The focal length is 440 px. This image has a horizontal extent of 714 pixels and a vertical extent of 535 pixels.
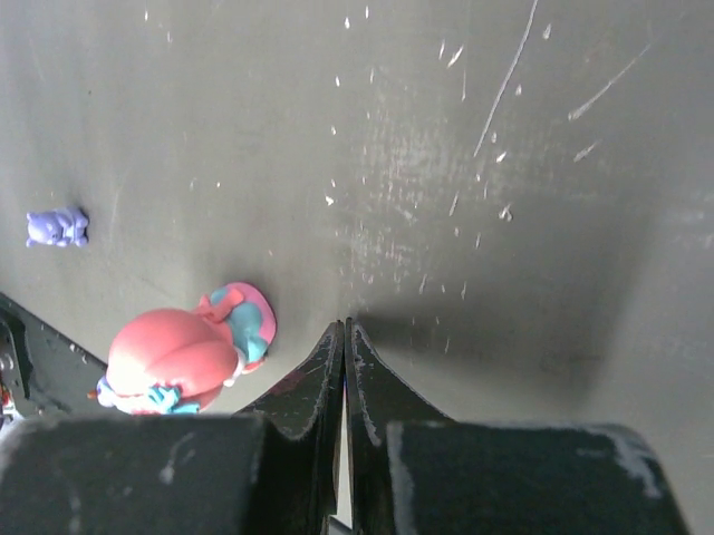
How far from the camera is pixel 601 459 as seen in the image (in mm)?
31

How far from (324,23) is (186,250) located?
4.49 inches

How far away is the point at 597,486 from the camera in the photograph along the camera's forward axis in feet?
0.099

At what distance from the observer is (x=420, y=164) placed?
123 mm

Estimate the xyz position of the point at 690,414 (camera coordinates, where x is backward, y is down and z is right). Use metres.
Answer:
(-0.101, 0.033, 0.078)

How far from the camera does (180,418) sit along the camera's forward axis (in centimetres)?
3.3

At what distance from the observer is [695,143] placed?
0.088m

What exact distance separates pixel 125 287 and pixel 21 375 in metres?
0.203

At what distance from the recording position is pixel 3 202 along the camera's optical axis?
0.305m

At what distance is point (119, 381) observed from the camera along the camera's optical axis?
0.471 feet

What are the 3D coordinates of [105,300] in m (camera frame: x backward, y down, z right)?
(-0.253, 0.017, -0.147)

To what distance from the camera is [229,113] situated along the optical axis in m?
0.159

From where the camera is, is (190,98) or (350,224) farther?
(190,98)

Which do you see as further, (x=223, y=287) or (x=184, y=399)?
(x=223, y=287)

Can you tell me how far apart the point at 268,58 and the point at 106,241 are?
5.92 inches

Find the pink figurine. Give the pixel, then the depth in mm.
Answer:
[184, 357], 136 mm

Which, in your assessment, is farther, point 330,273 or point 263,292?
point 263,292

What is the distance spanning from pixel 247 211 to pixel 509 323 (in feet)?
0.338
